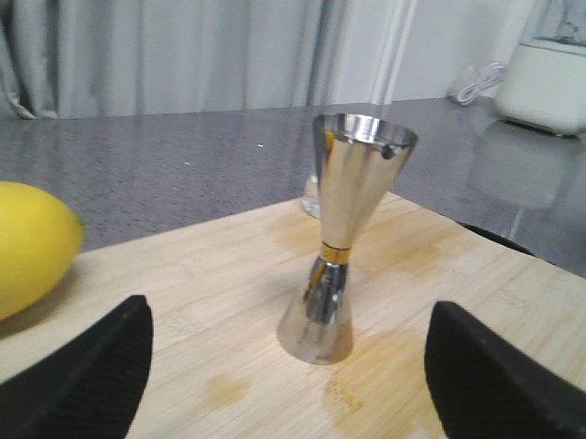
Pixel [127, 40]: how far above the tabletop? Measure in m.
0.086
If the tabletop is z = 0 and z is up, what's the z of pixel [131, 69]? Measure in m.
0.048
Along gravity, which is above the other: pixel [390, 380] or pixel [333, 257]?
pixel [333, 257]
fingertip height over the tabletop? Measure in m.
0.080
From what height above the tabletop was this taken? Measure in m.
0.154
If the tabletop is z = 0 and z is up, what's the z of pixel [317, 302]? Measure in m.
0.027
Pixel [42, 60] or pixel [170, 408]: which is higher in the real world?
pixel [42, 60]
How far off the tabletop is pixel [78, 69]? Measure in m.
0.049
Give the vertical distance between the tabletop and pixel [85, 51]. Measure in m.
0.071
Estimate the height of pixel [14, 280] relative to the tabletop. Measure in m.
0.033
